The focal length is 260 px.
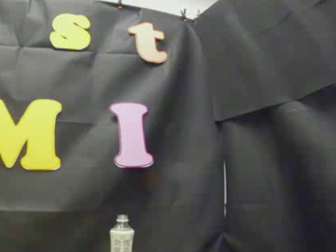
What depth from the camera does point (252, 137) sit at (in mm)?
1072

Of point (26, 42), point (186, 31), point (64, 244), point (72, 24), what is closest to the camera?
point (64, 244)

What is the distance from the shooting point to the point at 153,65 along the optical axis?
1.229m

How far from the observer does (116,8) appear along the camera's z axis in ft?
4.172

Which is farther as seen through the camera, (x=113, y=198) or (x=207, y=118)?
(x=207, y=118)

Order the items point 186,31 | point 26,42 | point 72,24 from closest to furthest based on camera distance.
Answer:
1. point 26,42
2. point 72,24
3. point 186,31

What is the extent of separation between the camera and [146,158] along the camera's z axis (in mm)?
1042

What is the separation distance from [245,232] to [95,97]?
90.3cm

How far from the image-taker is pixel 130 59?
1.179 metres

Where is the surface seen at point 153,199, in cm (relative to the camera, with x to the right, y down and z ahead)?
(-4.7, 33.4, 100.3)

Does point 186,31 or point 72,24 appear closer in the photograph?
point 72,24

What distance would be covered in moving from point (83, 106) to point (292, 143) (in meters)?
0.830

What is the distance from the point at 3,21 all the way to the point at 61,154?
2.575 ft

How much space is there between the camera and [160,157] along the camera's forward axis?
1078 millimetres

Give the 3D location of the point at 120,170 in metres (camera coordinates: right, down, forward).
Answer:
(-0.179, 0.197, 0.973)

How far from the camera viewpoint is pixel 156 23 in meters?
1.345

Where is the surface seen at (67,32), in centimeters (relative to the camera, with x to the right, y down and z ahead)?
(-42.5, -51.5, 108.1)

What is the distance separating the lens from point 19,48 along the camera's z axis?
943 mm

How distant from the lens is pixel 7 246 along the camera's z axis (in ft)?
2.214

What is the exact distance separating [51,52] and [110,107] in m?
0.380

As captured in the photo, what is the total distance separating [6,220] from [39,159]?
0.937 feet

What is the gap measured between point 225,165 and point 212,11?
0.937m

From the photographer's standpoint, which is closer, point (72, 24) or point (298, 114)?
point (298, 114)
